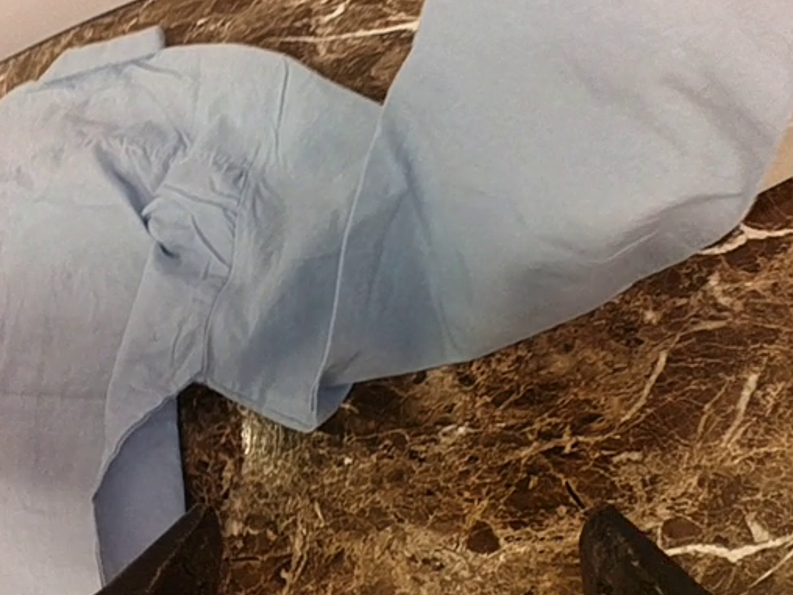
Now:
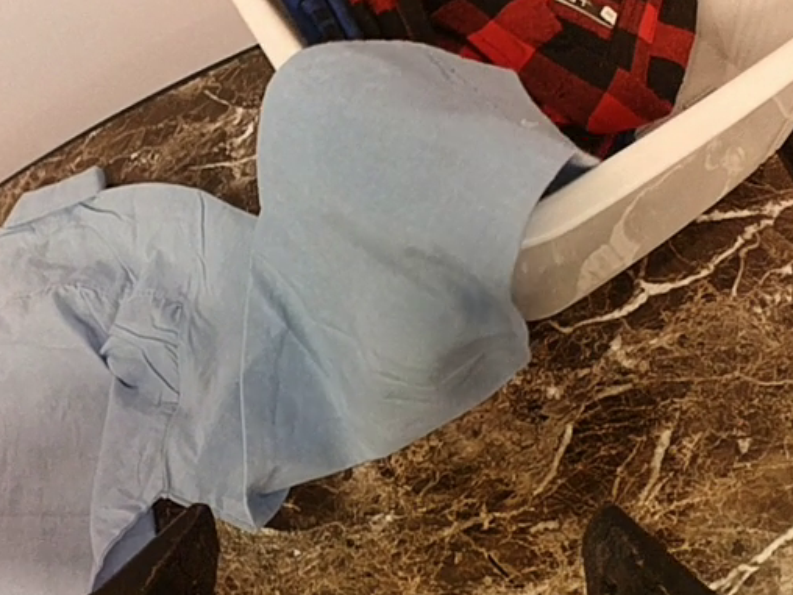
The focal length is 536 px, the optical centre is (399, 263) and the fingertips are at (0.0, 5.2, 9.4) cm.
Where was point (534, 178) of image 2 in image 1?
out of view
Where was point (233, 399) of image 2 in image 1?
[300, 275]
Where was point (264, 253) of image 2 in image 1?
[406, 98]
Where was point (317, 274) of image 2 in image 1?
[477, 122]
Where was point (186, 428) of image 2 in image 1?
[237, 305]
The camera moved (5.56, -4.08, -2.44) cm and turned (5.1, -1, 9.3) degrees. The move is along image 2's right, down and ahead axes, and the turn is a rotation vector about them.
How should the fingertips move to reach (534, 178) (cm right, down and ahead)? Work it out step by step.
Same point in image 1: out of view, so can't triangulate
Depth by eye ~ 11.6 cm
Right of the camera = (x - centre x) * depth / focal length = (534 - 399) * 11.6 / 536 = 2.9 cm
Down from the camera = (y - centre y) * depth / focal length = (178 - 263) * 11.6 / 536 = -1.8 cm
Offset = (right, down, depth) - fingertips = (2.9, -1.8, 11.6) - (0.0, 5.2, 9.4) = (2.9, -7.0, 2.2) cm
Is that point where the fingertips would close? no
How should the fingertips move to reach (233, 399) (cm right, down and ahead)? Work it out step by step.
Same point in image 1: (300, 275)
Lens distortion: too large to triangulate
Depth by eye ~ 31.0 cm
Right of the camera ~ -10.2 cm
Down from the camera ~ 8.3 cm
Offset = (right, down, depth) - fingertips = (-10.2, 8.3, 31.0) - (0.0, 5.2, 9.4) = (-10.2, 3.1, 21.6) cm
Is that point where the fingertips would close? no
